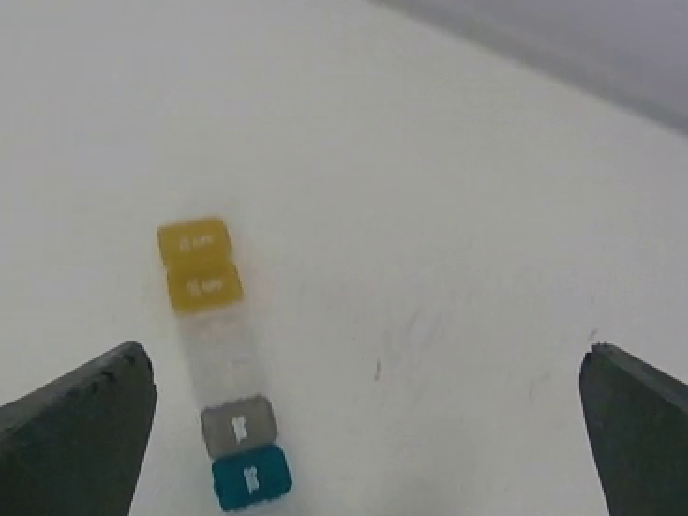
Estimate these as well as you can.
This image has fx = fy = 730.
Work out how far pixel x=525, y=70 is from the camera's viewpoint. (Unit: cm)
57.9 cm

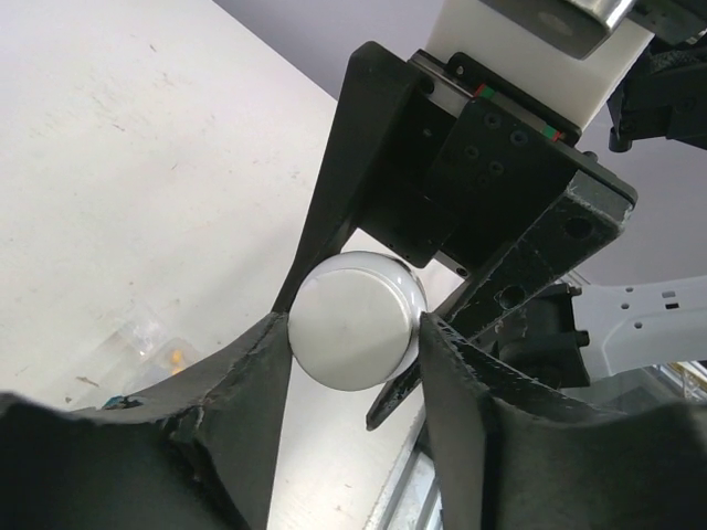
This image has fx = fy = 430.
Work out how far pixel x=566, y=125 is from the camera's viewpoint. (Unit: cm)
13.7 cm

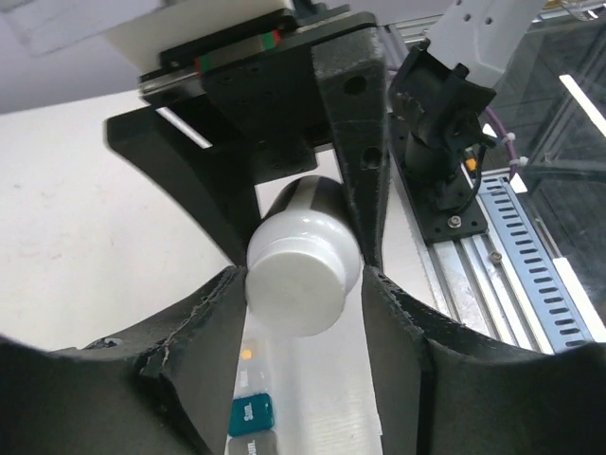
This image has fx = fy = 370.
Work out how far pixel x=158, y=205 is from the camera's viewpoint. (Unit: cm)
46.1 cm

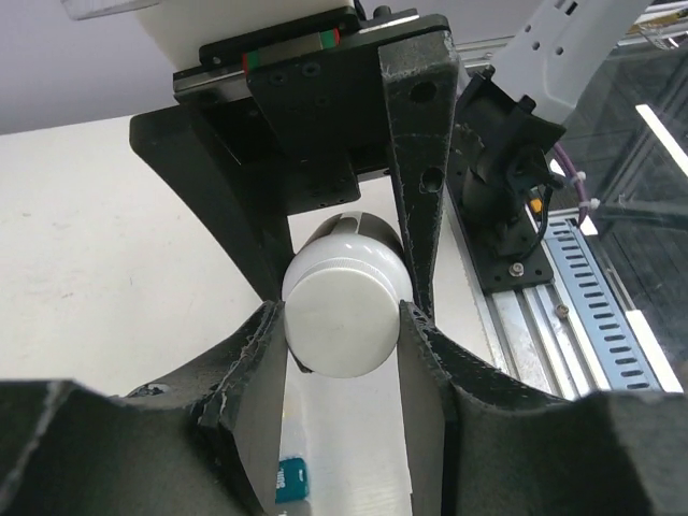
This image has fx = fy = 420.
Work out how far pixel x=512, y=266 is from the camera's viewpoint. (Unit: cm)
40.5 cm

